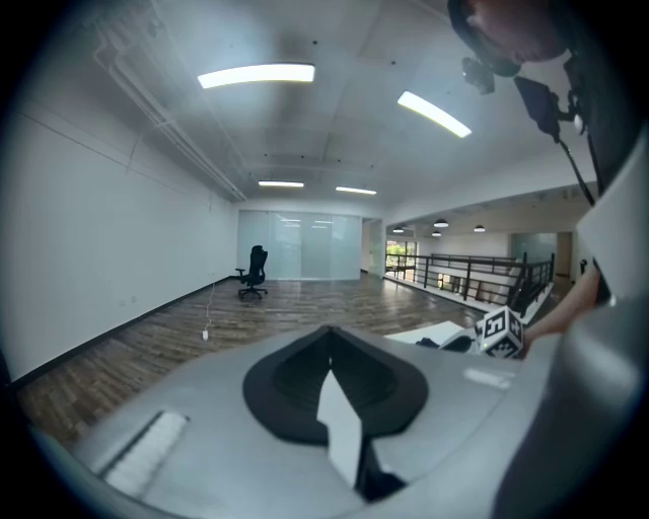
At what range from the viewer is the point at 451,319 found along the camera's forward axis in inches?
74.09

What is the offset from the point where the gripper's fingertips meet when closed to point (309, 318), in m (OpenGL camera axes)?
(-0.206, -0.918, -2.083)

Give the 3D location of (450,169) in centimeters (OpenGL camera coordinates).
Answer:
(271.0, 179.7, -244.7)

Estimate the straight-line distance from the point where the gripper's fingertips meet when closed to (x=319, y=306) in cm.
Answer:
271.1

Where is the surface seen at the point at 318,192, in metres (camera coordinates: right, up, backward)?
(-0.127, 1.966, -4.636)

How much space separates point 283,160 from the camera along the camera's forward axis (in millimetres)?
3595

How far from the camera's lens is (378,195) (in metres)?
5.000

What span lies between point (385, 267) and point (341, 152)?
3.858 meters

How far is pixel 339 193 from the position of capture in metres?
4.722

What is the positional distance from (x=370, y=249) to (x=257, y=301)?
443.5 centimetres

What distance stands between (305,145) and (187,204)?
9.162 ft

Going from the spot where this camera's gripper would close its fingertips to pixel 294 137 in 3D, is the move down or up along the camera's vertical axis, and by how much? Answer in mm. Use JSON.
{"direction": "up", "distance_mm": 2552}

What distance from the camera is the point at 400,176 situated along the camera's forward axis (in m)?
4.099

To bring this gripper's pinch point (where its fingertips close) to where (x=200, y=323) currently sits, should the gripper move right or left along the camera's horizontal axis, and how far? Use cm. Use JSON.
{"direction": "left", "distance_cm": 165.7}

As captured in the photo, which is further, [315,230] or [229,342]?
[315,230]

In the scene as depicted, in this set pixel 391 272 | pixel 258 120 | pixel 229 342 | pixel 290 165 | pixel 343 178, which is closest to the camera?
pixel 229 342

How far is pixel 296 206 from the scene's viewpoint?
455.5cm

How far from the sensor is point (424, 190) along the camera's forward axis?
10.888 feet

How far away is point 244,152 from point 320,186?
95.10 inches

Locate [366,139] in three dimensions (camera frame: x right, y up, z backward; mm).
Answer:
(928, 2451, -2753)

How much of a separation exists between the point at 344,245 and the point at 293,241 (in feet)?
5.258

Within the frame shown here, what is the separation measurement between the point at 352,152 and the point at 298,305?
3629mm

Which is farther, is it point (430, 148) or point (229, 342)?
point (430, 148)

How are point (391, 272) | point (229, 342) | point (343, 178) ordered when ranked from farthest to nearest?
point (391, 272) > point (343, 178) > point (229, 342)

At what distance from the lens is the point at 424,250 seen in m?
4.595

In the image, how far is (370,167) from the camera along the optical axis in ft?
12.719

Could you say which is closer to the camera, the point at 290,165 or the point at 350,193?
the point at 290,165
